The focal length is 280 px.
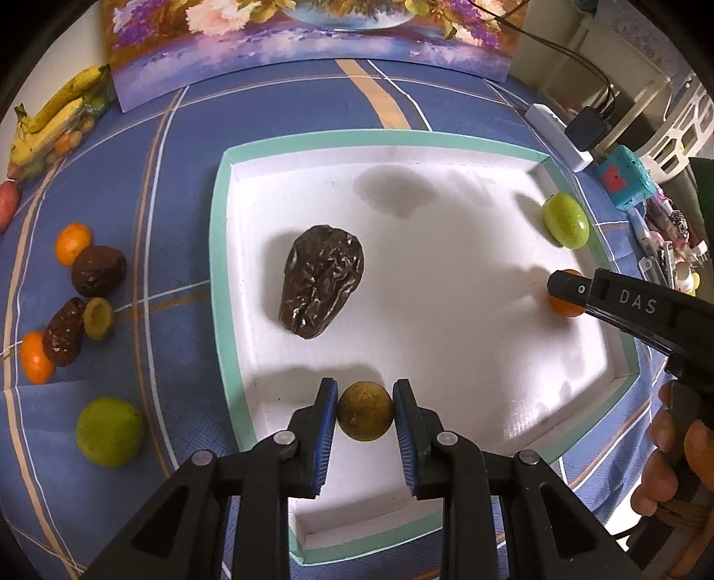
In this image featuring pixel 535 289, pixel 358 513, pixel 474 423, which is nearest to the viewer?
pixel 358 513

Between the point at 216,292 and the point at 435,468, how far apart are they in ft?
0.365

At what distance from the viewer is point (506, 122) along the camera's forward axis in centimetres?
24.8

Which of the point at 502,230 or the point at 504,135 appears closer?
the point at 502,230

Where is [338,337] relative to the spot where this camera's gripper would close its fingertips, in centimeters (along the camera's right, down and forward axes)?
(-1.1, -2.2, 1.2)

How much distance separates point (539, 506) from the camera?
4.3cm

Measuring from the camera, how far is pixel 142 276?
134mm

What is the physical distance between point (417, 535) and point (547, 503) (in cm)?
7.2

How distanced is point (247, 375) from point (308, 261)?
62mm

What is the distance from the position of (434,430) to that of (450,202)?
0.162 metres

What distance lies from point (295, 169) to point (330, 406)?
155 millimetres

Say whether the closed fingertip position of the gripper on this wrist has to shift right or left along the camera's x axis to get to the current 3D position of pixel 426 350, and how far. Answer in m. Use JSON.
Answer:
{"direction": "right", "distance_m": 0.037}

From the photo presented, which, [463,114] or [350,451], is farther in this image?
[463,114]

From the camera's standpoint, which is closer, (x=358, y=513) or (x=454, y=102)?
(x=358, y=513)

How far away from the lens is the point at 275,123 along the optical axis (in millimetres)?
180

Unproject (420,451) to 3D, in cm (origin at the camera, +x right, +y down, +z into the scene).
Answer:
(1.7, 4.0, 7.1)

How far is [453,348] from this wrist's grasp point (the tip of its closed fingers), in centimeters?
5.9

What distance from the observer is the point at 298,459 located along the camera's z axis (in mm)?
70

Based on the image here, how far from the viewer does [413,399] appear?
9.6cm

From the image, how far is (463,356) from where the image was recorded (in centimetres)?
15.1

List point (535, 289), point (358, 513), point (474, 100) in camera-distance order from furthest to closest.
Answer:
point (474, 100) > point (535, 289) > point (358, 513)

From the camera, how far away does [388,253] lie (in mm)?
161

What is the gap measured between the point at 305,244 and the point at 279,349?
55mm

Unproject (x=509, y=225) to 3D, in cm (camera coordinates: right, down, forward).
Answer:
(11.8, -7.0, 18.7)

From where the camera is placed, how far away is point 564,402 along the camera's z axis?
6.04 inches

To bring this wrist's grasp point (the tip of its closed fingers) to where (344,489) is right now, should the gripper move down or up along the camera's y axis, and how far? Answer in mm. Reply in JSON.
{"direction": "down", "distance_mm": 56}

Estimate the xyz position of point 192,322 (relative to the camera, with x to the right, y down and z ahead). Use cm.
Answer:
(-9.5, 0.5, 13.3)
